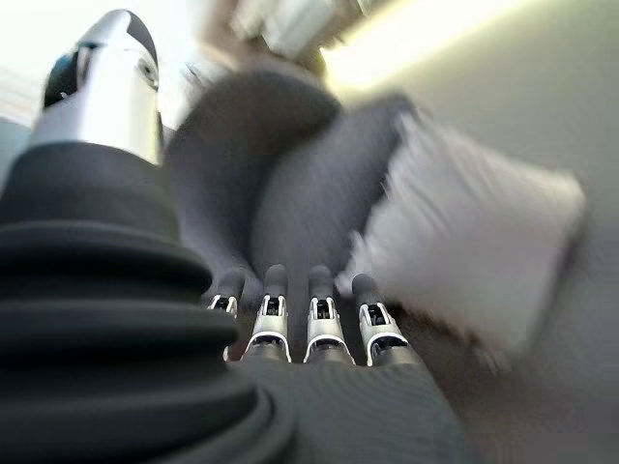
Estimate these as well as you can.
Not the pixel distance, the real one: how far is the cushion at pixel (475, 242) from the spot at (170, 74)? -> 92.3 in
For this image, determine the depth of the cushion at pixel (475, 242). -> 20.2 in
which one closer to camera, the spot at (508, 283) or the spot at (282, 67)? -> the spot at (508, 283)
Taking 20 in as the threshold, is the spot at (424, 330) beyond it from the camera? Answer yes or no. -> yes
